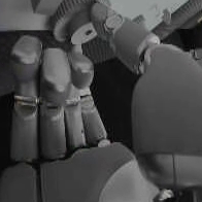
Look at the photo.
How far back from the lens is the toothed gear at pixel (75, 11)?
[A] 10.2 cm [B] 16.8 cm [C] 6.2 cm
[A] 10.2 cm
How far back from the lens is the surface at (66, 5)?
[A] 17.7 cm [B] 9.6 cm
[B] 9.6 cm
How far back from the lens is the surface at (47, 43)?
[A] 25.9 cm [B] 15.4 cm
[B] 15.4 cm
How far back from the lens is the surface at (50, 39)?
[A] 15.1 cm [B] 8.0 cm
[A] 15.1 cm
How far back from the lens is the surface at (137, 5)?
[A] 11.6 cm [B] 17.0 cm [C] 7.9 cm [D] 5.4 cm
[B] 17.0 cm
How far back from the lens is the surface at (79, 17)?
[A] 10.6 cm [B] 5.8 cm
[A] 10.6 cm
